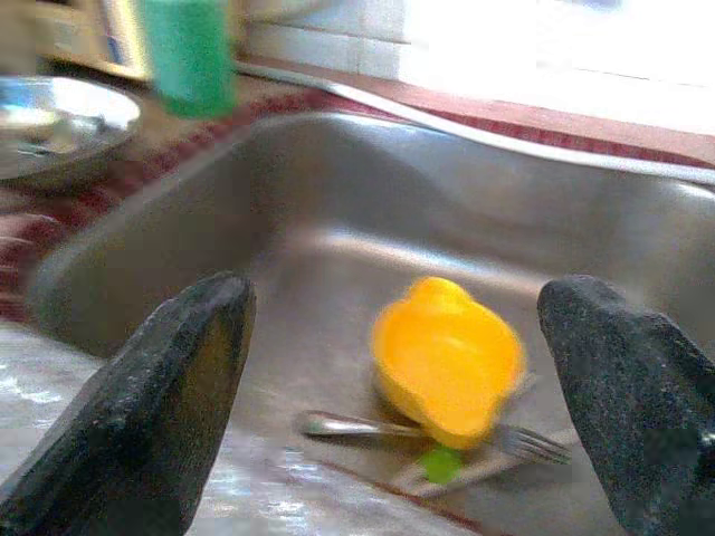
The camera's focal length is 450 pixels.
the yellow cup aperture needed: 11 centimeters
